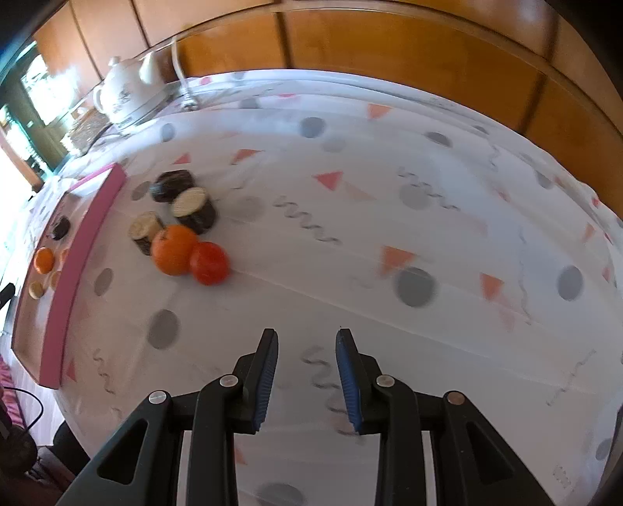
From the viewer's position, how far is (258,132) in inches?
9.79

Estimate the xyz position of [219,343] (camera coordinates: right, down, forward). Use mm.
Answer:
(-59, 49, 150)

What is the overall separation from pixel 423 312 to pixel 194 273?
16.0 cm

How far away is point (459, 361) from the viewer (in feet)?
0.420

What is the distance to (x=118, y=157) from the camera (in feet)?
0.959

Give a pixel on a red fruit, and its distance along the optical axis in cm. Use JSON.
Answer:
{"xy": [209, 263], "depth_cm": 15.3}

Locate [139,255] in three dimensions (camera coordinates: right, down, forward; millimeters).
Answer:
(-158, -16, 188)

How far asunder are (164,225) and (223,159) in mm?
100

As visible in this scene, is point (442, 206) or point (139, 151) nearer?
point (442, 206)

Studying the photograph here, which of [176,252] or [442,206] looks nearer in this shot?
[176,252]

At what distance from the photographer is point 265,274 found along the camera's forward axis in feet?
0.557

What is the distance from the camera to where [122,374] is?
0.138 m

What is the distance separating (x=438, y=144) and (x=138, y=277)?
1.043 ft

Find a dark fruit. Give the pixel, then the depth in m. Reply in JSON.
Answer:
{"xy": [171, 186], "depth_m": 0.188}

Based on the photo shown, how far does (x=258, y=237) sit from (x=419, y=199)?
14.2 centimetres

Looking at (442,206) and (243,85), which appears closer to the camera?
(442,206)

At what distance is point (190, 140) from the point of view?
0.262 meters

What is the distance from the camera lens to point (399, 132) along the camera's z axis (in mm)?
208

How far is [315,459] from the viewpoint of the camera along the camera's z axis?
11.2 cm
